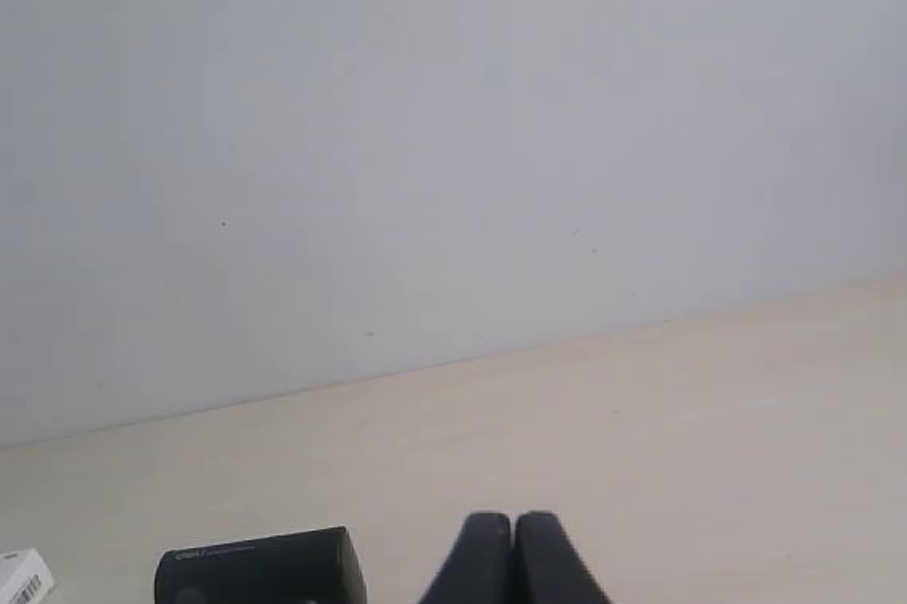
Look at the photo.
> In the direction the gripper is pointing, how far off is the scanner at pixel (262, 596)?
22.7 cm in the pointing direction.
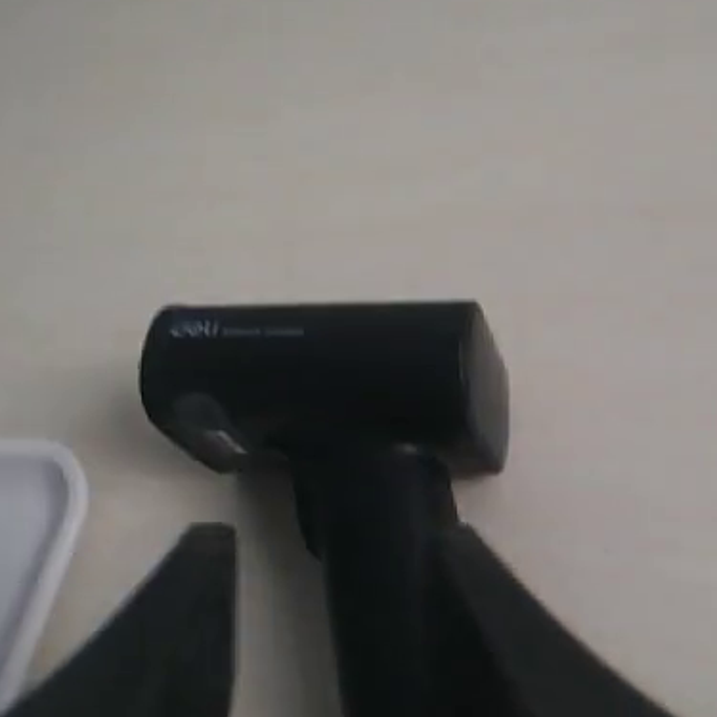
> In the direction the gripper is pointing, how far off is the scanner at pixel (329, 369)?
12.8 cm in the pointing direction.
